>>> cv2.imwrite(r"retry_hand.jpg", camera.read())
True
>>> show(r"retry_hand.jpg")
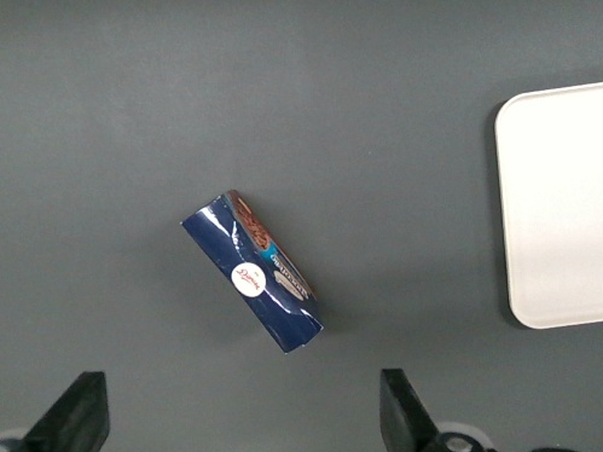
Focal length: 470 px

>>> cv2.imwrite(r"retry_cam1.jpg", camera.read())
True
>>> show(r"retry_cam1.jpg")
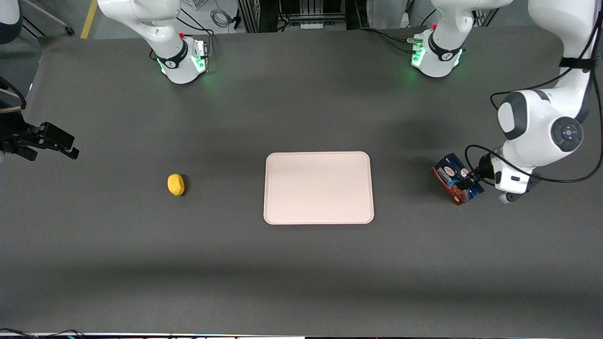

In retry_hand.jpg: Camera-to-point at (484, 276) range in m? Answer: 0.516
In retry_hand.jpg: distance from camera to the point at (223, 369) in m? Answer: 0.517
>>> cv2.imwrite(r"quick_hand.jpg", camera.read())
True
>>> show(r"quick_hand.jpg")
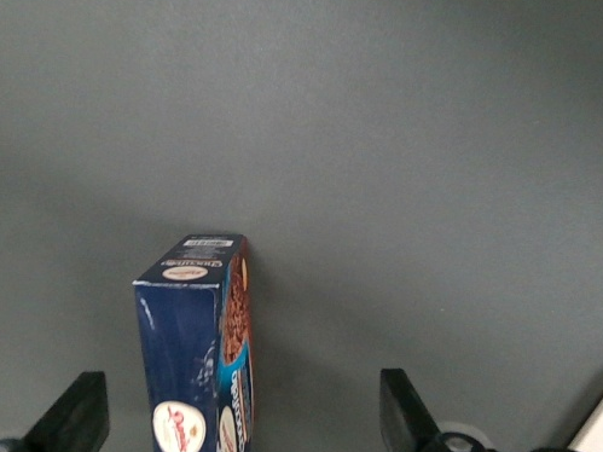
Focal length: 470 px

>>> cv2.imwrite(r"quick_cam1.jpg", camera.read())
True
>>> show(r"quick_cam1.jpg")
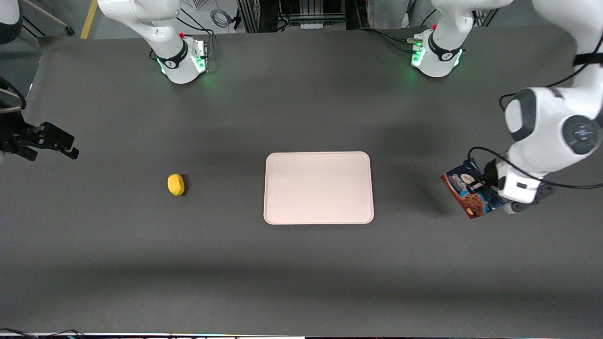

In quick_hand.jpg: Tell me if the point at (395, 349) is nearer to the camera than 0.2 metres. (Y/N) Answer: N
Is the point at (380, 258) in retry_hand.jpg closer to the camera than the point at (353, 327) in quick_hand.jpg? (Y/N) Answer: N
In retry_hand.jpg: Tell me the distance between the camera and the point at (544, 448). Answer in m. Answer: 0.558
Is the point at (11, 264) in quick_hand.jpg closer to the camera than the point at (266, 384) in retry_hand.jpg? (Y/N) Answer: Y
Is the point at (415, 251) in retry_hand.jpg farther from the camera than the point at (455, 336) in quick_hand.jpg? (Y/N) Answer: Y
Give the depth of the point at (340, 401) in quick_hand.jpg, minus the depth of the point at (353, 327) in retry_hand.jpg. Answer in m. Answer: -0.193
